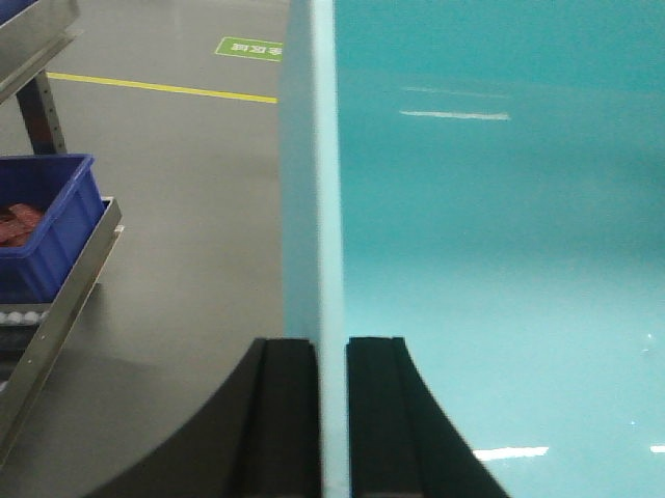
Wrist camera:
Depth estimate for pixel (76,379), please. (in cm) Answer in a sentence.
Looking through the camera, pixel (76,379) is about 132.2 centimeters away.
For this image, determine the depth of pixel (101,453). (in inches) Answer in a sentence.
From the viewpoint of this photo, pixel (101,453) is 46.3 inches away.
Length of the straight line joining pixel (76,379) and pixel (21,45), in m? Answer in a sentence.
Measured in 3D, the distance from pixel (76,379) to pixel (21,45) is 0.868 meters.
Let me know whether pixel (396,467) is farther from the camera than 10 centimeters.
No
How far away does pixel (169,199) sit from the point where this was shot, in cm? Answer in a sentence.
Pixel (169,199) appears at a camera distance of 192.7 centimeters.
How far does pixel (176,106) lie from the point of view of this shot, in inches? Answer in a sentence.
Relative to the camera, pixel (176,106) sits at a depth of 99.5 inches.
